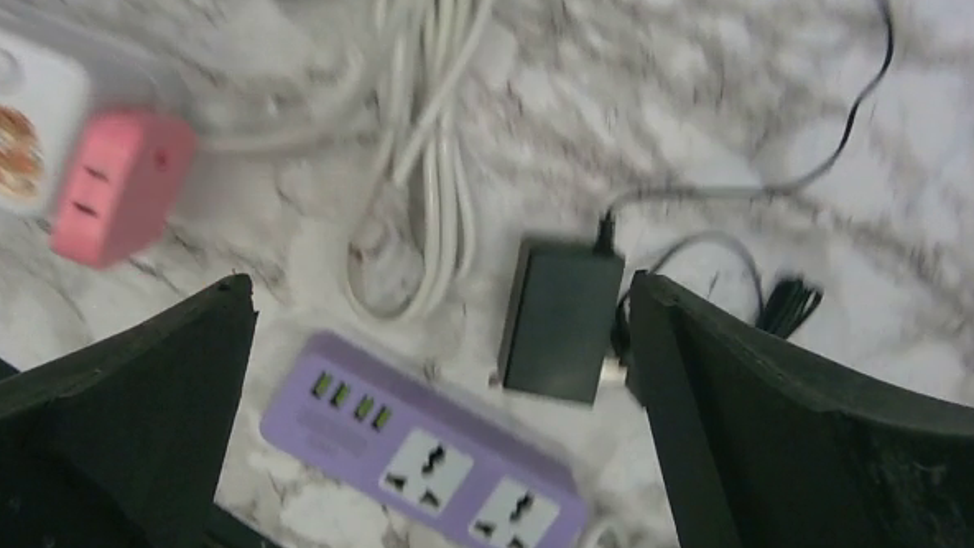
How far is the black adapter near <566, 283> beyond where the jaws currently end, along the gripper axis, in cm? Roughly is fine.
8 cm.
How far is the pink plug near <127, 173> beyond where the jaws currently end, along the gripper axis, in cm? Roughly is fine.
7 cm.
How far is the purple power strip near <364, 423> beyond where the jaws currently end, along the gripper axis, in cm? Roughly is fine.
3 cm.
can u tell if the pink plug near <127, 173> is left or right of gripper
Left.
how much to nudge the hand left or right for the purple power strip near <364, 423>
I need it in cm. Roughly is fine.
4 cm to the left.
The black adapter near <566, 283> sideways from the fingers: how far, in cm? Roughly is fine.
5 cm to the right.
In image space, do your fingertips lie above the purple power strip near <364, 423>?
Yes.
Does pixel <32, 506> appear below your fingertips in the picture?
Yes.
